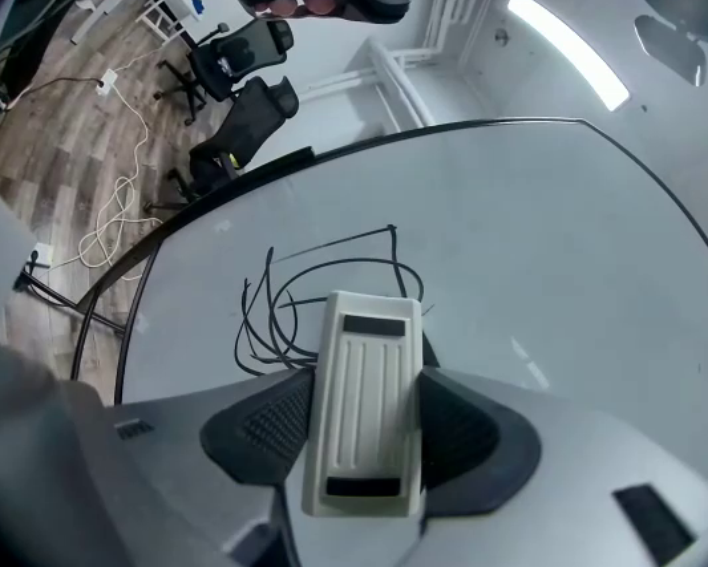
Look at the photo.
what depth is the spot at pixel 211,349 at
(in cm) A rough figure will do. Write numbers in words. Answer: Sixteen centimetres.
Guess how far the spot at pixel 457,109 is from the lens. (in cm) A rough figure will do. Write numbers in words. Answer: One hundred sixty-one centimetres.
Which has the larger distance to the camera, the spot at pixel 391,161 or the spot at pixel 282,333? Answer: The spot at pixel 391,161.
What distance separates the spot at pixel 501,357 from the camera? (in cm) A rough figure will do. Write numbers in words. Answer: Ten centimetres.
